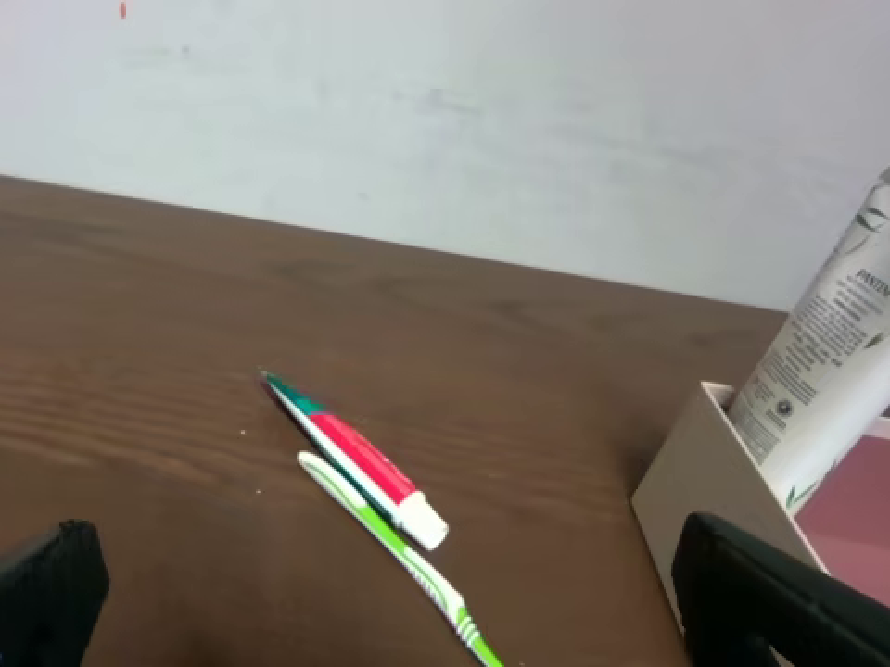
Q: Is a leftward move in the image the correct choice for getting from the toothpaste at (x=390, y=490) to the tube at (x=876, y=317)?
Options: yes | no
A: no
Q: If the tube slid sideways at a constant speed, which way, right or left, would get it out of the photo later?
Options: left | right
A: left
